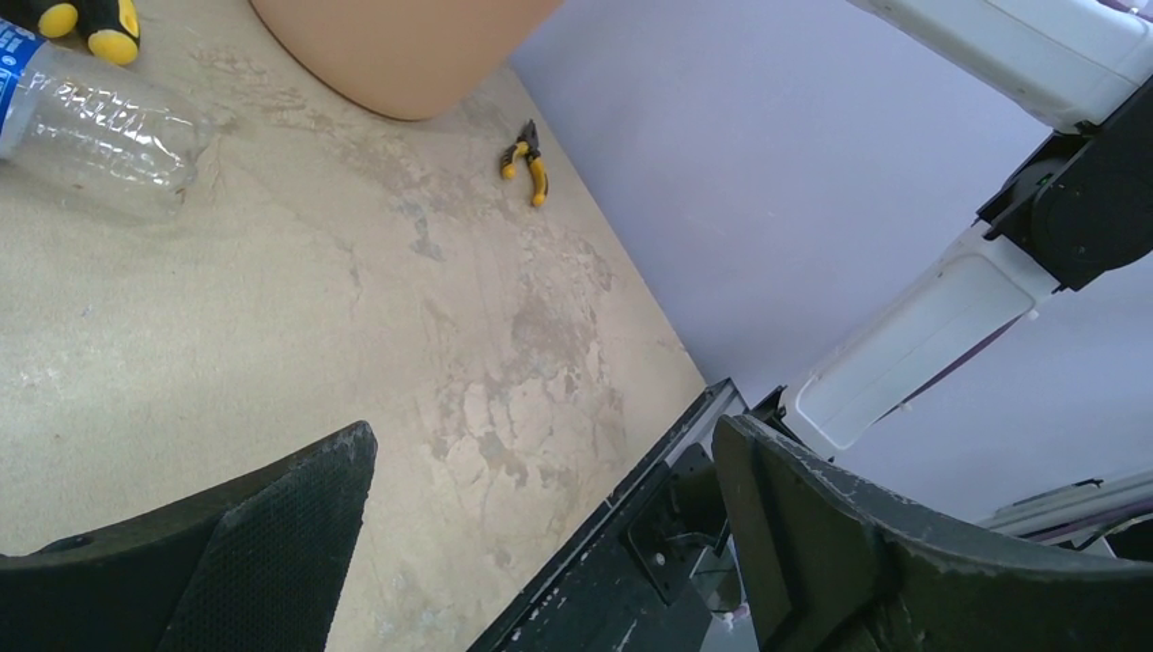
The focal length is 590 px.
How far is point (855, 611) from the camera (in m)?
0.08
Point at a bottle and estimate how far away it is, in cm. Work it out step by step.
Pixel: (102, 135)
Endpoints: (60, 190), (111, 66)
Span in the image = √((111 - 60)² + (190 - 66)²) = 134 px
True span ≈ 6.1 cm
Depth = focal length · true span / span in the image = 590 · 6.1 / 134 = 26.9 cm
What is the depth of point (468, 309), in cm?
46.9
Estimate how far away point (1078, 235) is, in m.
0.34
